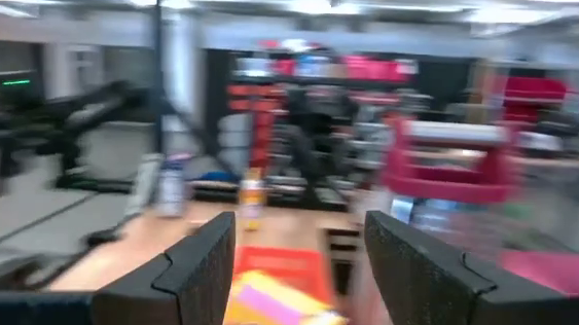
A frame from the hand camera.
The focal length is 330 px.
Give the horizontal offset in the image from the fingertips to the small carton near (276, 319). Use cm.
Left: 0.5 cm.
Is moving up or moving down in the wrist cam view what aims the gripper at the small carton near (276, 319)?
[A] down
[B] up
[A]
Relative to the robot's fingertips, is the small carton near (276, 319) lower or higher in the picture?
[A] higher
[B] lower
[B]
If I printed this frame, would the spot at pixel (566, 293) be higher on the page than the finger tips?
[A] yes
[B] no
[B]
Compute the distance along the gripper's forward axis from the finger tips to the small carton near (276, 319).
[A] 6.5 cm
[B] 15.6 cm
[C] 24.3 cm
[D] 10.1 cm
[A]
